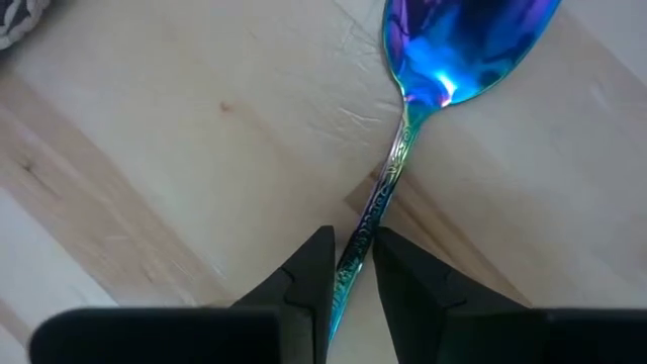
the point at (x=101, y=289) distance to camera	5 inches
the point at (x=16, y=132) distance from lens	4 inches
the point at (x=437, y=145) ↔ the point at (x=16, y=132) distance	6 inches
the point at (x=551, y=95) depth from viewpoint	4 inches
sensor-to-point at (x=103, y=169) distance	4 inches
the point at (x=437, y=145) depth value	4 inches
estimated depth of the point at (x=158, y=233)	4 inches
